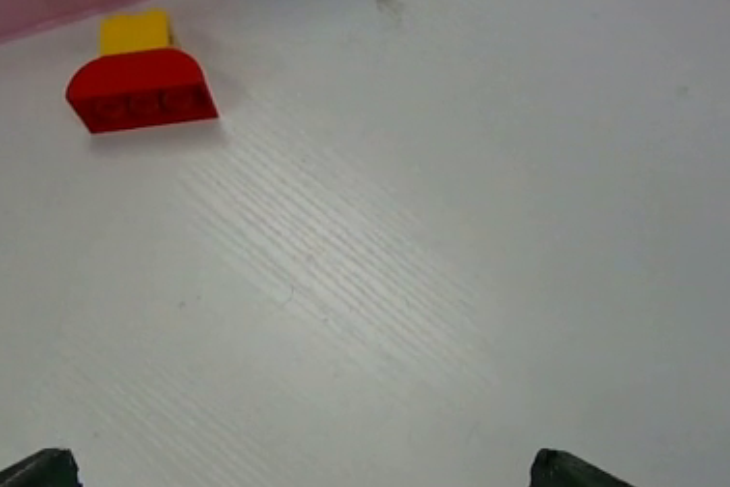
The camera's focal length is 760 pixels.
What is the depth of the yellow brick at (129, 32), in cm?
34.7
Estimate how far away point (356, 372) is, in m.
0.323
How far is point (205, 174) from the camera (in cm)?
35.3
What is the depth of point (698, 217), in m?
0.323
